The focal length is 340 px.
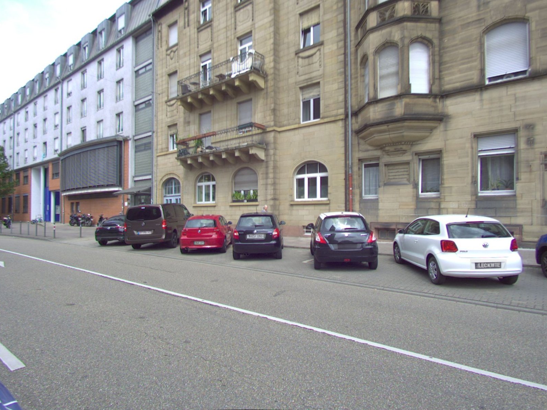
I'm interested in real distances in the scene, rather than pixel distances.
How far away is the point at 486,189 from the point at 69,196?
115 ft

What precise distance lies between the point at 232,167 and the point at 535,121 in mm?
13131

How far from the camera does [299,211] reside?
16.8 meters

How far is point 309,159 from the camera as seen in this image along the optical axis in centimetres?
1648

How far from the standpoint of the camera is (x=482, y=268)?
703 centimetres

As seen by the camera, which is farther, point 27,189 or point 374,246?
point 27,189

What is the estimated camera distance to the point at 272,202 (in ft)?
56.7

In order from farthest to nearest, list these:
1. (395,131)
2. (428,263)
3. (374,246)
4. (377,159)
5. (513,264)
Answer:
(377,159)
(395,131)
(374,246)
(428,263)
(513,264)

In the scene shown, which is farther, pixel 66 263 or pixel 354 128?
pixel 354 128

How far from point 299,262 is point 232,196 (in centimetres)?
939

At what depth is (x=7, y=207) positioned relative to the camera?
160 feet

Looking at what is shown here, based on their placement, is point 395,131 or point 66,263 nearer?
point 66,263

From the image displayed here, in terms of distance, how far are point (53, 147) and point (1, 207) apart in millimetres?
22995

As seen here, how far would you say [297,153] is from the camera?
55.4 ft

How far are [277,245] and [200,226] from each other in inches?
135

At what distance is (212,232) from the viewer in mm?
12204

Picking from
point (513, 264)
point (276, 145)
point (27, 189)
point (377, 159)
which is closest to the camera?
point (513, 264)

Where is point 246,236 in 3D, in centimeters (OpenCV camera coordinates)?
(-87, 98, 1073)

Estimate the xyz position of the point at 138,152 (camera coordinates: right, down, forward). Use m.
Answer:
(-10.88, -4.09, 26.84)

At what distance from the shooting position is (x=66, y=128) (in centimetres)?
3535

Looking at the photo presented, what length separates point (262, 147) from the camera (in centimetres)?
1744

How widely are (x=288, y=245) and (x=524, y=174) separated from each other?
27.5 ft

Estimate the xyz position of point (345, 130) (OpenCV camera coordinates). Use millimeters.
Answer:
(3170, -3228, 15327)
